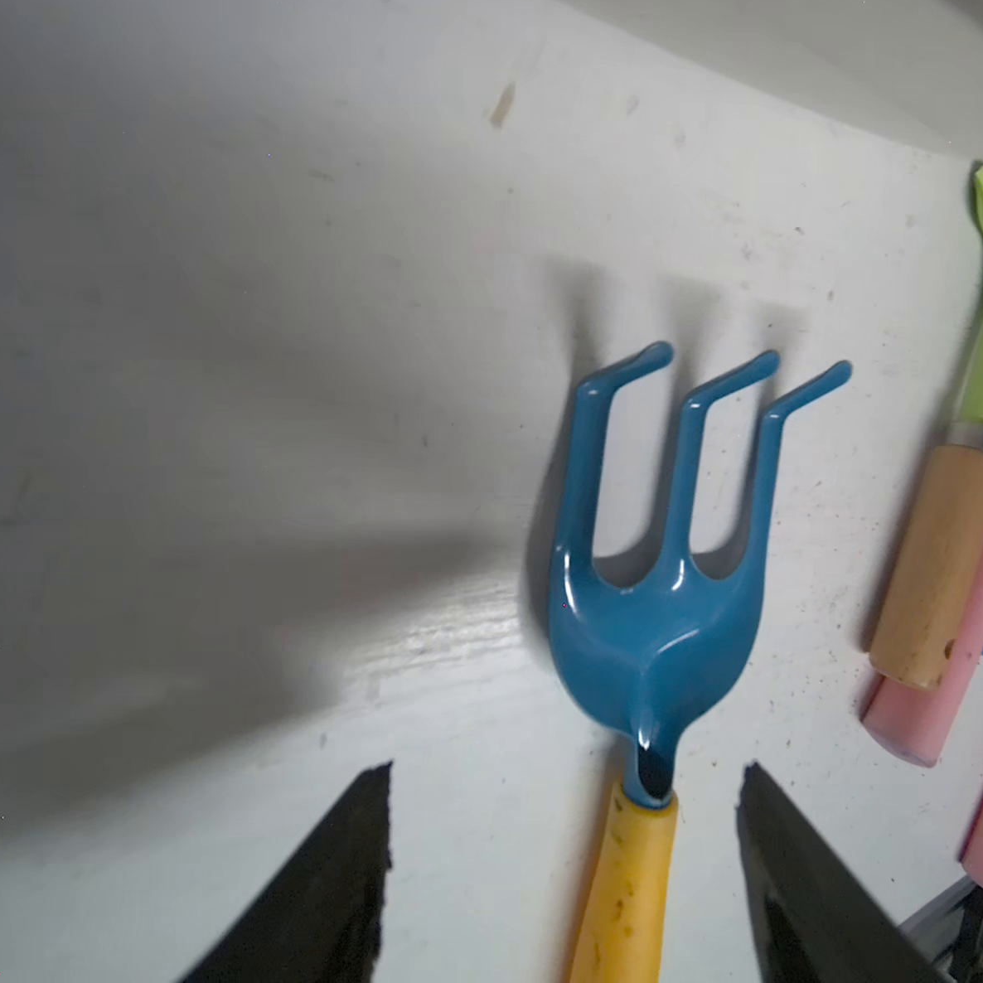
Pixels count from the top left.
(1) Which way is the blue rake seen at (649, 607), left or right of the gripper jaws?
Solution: Right.
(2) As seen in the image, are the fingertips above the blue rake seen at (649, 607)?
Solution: No.
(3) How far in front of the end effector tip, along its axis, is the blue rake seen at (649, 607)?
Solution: 4.8 centimeters.
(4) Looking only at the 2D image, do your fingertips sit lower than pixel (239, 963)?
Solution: No.
